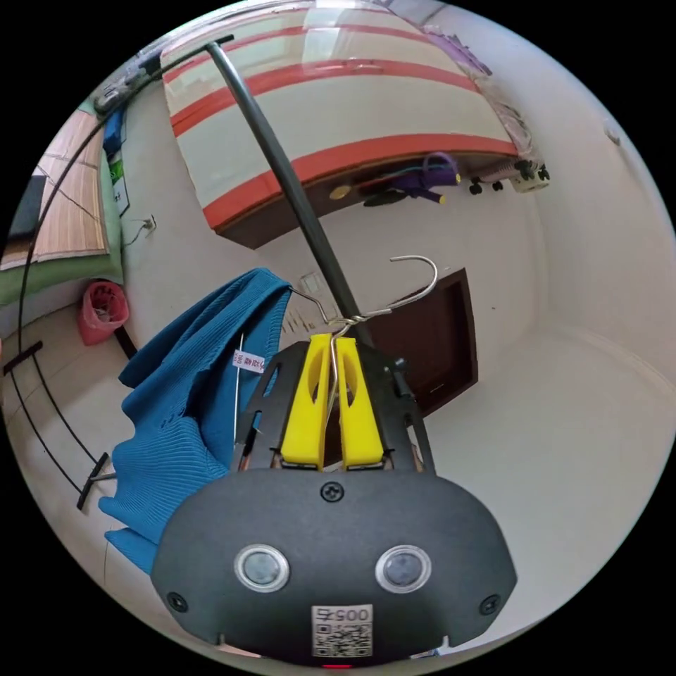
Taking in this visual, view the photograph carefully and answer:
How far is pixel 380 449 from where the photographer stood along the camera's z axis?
2.41 inches

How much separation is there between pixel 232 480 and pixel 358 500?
37mm

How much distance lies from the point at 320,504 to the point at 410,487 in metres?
0.03

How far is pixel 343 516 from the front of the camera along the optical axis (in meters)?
0.04

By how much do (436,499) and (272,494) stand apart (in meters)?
0.05

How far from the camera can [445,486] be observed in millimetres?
43

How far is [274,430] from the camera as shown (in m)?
0.07

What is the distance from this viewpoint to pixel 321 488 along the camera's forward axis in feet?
0.15

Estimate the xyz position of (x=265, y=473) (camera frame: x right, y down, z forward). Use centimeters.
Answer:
(-2.2, 3.8, 4.8)

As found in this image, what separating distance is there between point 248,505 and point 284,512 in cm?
1.1

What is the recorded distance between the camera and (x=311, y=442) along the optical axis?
0.208ft

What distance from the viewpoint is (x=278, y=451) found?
6.1 centimetres

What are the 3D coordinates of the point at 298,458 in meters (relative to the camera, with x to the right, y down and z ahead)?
(-0.014, 0.039, 0.059)

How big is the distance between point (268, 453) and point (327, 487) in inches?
0.96

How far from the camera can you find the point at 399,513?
0.127ft

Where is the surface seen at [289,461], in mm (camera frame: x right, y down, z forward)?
(-17, 41, 59)

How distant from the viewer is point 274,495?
42mm
